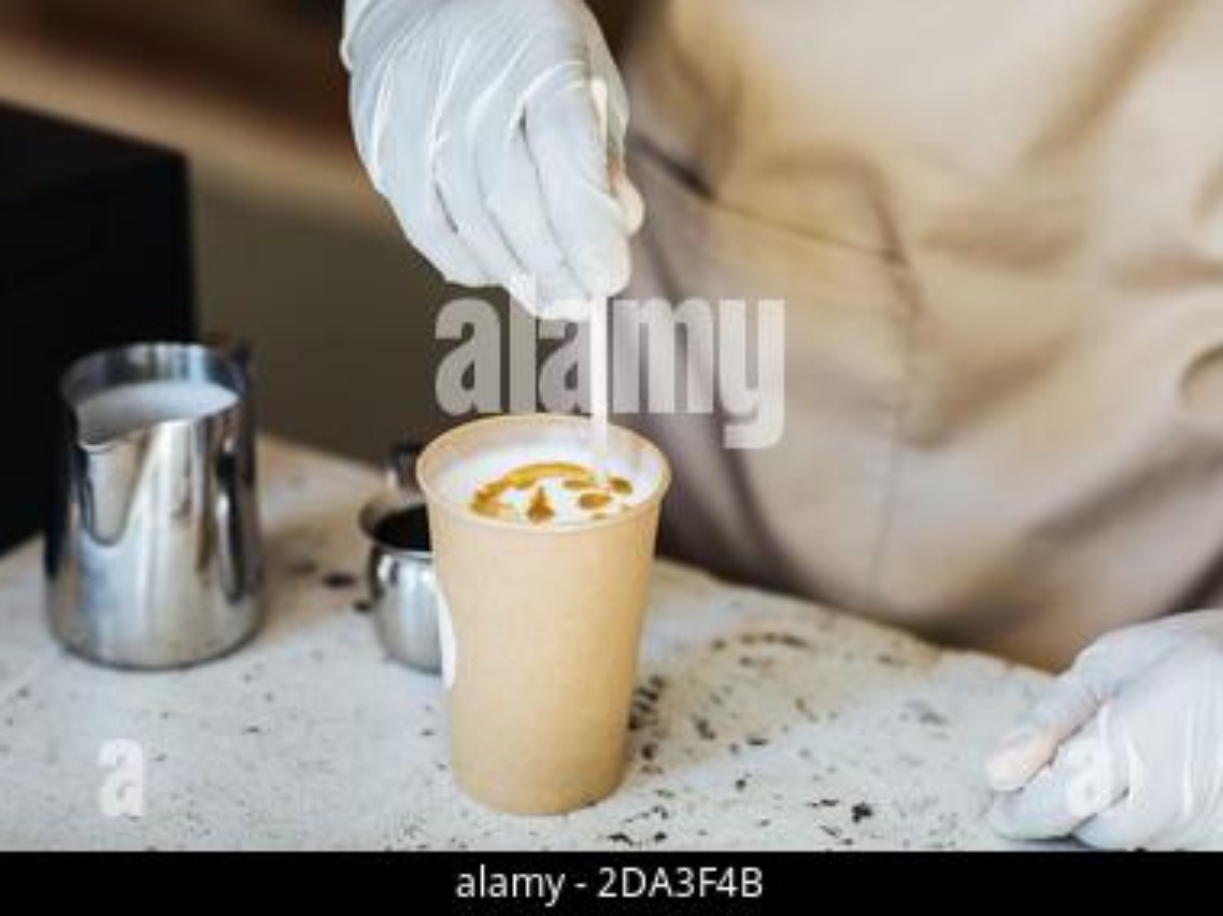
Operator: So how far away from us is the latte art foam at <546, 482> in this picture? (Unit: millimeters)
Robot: 983 mm
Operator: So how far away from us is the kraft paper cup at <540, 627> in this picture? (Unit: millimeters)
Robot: 940 mm
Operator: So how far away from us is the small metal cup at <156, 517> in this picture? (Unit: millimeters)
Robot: 1024 mm
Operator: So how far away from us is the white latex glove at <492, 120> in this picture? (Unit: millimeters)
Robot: 1022 mm
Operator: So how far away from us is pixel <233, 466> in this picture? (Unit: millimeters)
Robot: 1046 mm
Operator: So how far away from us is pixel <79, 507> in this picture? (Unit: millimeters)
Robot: 1028 mm
